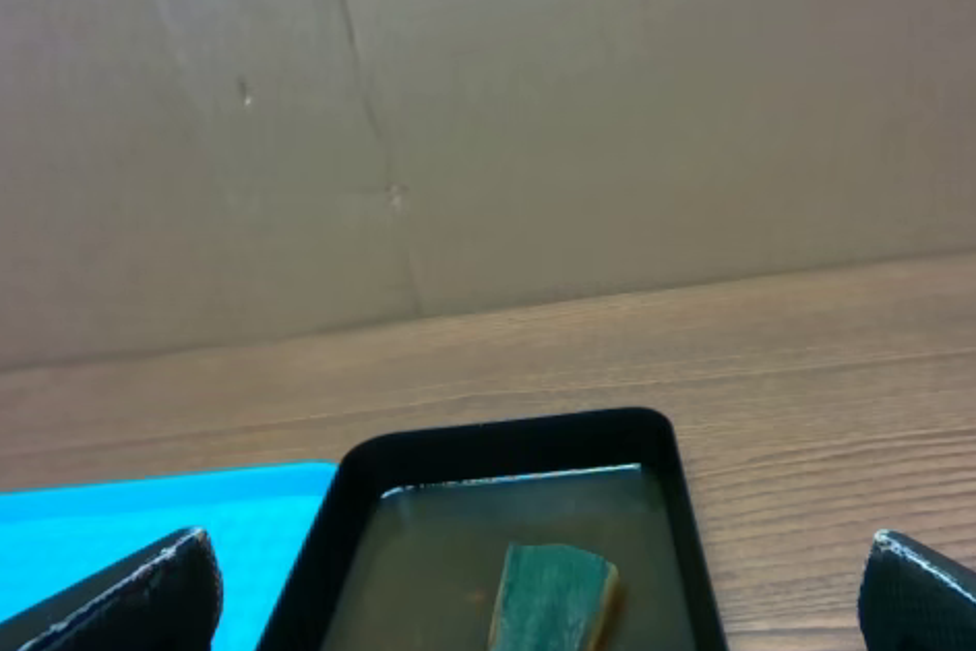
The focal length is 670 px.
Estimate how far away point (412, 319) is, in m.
0.654
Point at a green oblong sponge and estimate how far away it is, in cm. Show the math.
Location: (542, 602)
Opposite edges: (495, 612), (595, 646)
Size in the image = sqrt((595 - 495)^2 + (646 - 612)^2) = 106 px
Actual size ≈ 4.4 cm
Distance from the camera = focal length * actual size / size in the image = 670 * 4.4 / 106 = 27.8 cm
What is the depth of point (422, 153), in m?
0.582
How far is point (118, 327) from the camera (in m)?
0.667
